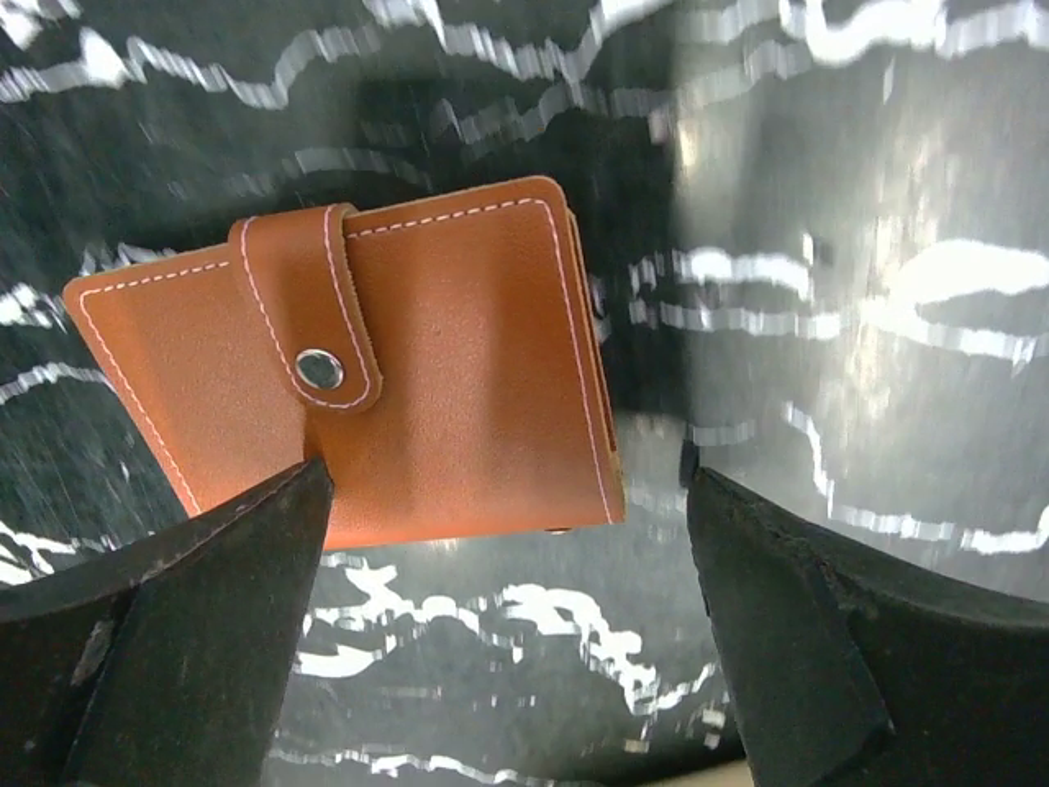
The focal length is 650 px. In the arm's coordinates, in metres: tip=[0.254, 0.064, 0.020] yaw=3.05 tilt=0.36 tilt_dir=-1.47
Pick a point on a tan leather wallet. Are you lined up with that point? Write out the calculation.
Tan leather wallet: pixel (410, 343)
Spot straight below the gripper: (504, 479)
Error right in the image ≈ -0.018 m
Error up in the image ≈ 0.038 m
Image right, in the arm's axes = (cos(yaw), sin(yaw)) = (cos(3.05), sin(3.05)) = (-0.996, 0.091)
Image up, in the arm's axes = (-sin(yaw), cos(yaw)) = (-0.091, -0.996)
Move = error right · image right + error up · image up = -0.018 · (-0.996, 0.091) + 0.038 · (-0.091, -0.996) = (0.014, -0.039) m
Goal = tip + move = (0.254, 0.064) + (0.014, -0.039) = (0.268, 0.025) m
Distance to move = √(0.014² + (-0.039)²) = 0.041 m
Lined up (within 0.02 m)? 0.041 ≥ 0.02, so no
